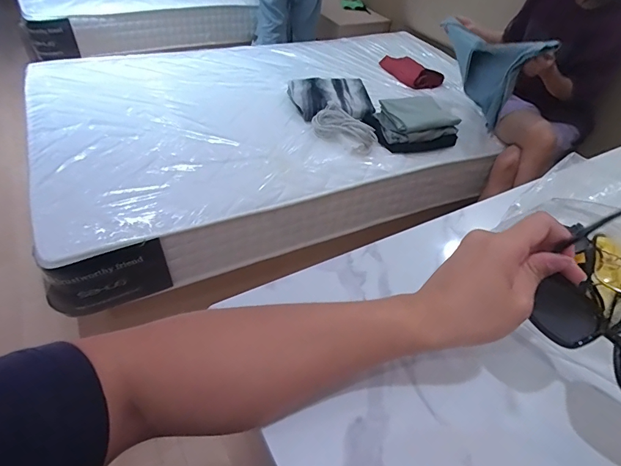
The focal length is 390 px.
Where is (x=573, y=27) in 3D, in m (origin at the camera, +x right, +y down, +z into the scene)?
(0.983, -0.769, 1.442)

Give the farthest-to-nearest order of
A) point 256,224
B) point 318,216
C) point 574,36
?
point 574,36, point 318,216, point 256,224

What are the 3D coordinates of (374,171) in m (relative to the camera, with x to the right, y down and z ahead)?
(0.222, -0.211, 1.327)

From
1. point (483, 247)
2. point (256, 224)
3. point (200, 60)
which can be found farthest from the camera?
point (200, 60)

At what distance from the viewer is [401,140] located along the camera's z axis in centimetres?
138.3

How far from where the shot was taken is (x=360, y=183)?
1.295 metres

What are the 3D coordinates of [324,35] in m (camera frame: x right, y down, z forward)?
(0.089, -1.215, 2.379)

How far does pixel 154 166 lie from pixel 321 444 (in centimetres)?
107.5

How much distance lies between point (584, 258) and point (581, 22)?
1.431 m

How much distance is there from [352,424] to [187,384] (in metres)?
0.136

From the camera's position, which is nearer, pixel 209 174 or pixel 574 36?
pixel 209 174

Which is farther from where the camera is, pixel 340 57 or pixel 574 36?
pixel 340 57

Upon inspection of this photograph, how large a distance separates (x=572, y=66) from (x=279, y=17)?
4.915 feet

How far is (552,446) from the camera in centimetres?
31.4

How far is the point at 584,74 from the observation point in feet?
4.802

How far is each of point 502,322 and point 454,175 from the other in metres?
1.303

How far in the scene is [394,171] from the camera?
135.5 cm

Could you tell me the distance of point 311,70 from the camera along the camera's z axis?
1764mm

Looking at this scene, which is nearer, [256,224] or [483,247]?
[483,247]

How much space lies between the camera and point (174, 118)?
55.15 inches

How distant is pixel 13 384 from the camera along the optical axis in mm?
232

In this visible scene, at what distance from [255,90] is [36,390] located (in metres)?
1.580

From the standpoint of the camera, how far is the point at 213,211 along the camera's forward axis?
1.076 metres
